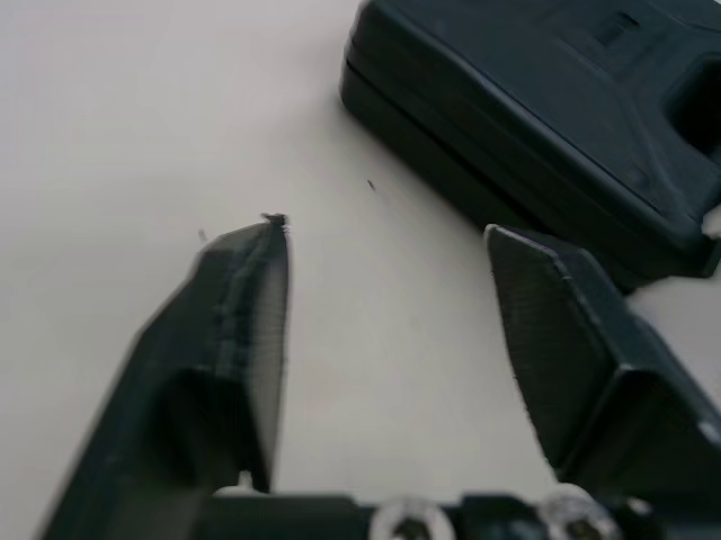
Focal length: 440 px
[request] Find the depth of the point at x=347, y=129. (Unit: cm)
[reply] 20.8cm
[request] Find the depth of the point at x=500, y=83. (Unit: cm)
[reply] 15.0cm
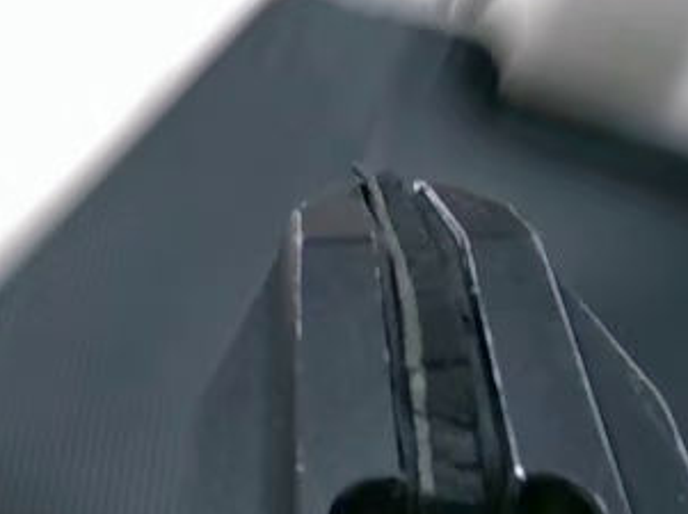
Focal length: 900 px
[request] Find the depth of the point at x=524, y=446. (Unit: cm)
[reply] 5.8cm
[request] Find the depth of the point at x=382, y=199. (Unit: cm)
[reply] 7.9cm
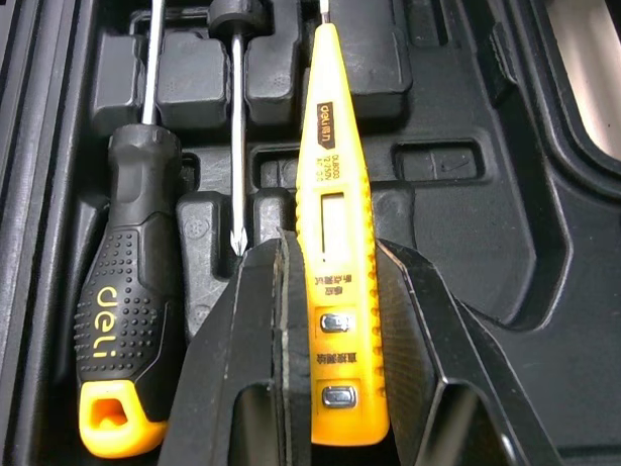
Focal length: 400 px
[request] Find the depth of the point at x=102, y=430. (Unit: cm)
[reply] 8.3cm
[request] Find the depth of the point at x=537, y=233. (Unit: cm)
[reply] 10.9cm
